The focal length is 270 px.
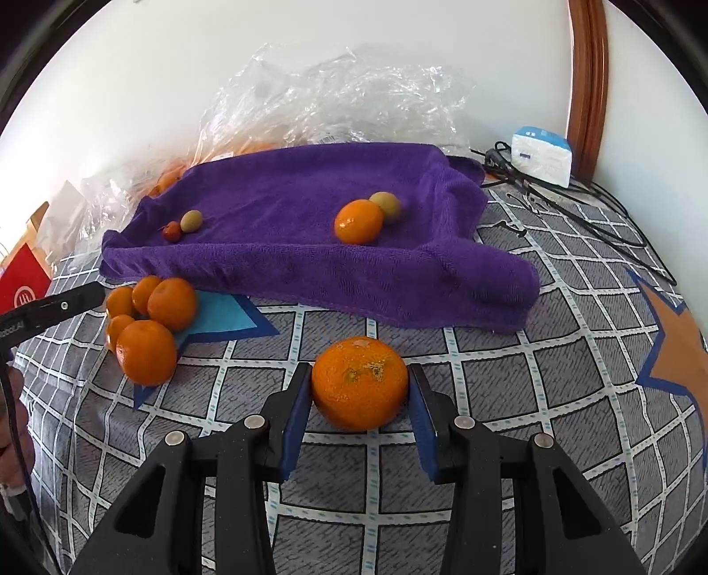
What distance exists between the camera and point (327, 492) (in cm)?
9.3

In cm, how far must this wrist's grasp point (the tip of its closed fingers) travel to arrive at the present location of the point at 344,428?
3.2

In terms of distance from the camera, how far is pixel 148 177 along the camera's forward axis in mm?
308

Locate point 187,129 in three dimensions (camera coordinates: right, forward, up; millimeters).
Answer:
(-333, 371, 332)

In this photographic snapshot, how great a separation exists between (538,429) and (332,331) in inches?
4.78

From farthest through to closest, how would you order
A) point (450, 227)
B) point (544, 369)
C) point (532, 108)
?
point (532, 108), point (450, 227), point (544, 369)

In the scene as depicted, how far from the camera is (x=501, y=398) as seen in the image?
112 mm

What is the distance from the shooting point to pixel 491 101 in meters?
0.335

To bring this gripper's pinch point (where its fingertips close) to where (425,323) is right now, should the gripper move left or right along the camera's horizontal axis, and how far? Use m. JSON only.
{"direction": "right", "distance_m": 0.034}

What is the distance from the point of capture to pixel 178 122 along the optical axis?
14.01 inches

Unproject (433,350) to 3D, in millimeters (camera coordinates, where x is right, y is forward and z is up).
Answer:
(38, 136, -25)

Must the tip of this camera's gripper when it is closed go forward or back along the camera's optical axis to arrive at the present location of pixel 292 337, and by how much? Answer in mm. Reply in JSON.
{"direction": "forward", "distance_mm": 22}

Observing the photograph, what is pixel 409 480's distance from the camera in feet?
0.313

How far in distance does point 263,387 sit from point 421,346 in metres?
0.085

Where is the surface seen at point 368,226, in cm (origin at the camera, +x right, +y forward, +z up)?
(0.6, 17.8, 5.0)

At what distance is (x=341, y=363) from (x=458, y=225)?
0.115 m

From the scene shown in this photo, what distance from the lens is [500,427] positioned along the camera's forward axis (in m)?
0.104

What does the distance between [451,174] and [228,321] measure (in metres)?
0.198

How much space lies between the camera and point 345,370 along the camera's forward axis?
10.0cm

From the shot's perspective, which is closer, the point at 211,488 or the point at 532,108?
the point at 211,488

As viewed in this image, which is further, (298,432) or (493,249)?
(493,249)

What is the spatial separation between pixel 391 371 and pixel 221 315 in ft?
0.410

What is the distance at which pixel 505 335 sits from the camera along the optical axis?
0.136 metres

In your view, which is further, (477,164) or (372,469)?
(477,164)

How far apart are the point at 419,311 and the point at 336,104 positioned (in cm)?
34.7

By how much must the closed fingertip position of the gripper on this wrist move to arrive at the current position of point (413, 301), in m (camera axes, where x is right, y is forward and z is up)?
(0.027, 0.011, 0.036)

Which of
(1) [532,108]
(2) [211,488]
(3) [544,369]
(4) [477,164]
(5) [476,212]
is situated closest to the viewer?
(2) [211,488]
